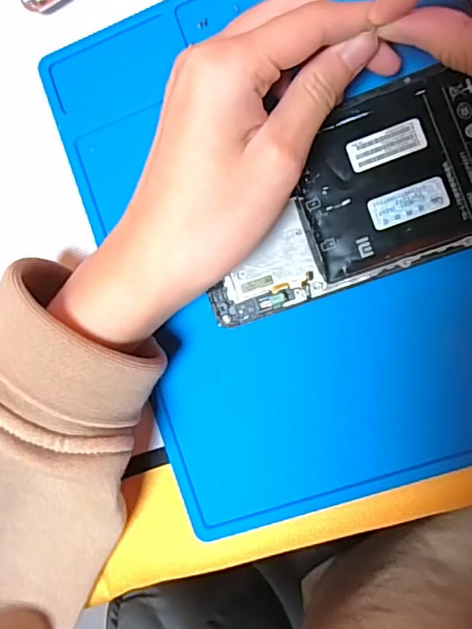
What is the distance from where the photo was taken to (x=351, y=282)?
22.7 centimetres

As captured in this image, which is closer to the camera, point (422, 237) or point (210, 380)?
point (422, 237)

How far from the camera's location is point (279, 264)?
23.2cm

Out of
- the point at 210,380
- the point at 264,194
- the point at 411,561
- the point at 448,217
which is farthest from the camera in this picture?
the point at 411,561

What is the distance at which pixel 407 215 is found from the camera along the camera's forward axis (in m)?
0.221

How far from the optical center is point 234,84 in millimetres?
171

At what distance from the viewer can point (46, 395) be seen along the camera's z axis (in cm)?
19.6

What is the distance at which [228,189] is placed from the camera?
0.185 m

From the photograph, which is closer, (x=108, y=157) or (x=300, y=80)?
(x=300, y=80)

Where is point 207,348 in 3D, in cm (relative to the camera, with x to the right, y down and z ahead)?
(-1.2, 1.4, 24.5)

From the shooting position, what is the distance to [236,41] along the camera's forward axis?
171 millimetres

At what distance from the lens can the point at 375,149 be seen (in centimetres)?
22.2

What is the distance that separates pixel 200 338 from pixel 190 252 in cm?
6.1

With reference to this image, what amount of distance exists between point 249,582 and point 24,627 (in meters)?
0.356

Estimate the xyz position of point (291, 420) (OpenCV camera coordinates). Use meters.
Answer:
(0.024, 0.044, 0.245)

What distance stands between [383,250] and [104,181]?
0.127 metres

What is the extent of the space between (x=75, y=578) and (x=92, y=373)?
4.29 inches

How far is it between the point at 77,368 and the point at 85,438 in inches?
1.03

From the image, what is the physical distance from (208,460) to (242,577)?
1.199 feet

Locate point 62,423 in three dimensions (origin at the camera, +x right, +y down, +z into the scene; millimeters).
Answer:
(-60, 37, 200)

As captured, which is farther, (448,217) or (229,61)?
(448,217)

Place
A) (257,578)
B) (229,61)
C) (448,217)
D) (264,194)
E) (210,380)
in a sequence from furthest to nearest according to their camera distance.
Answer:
(257,578), (210,380), (448,217), (264,194), (229,61)

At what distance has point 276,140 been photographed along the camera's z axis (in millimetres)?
186
